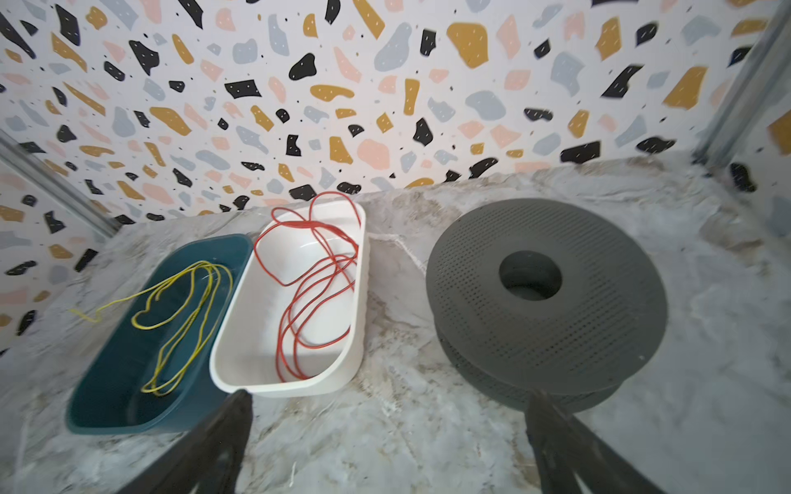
Q1. To get to the white tray at x=282, y=389, what vertical direction in the photo does the dark grey perforated spool need to move in?
A) up
B) down
A1. B) down

Q2. Would the dark grey perforated spool need to move right or left in this photo to end up aligned with the gripper?
A) left
B) right
A2. A) left

Q3. which direction does the white tray at x=282, y=389 need to go to line up with the gripper, right or left as seen in the picture?
A) right
B) left
A3. A) right

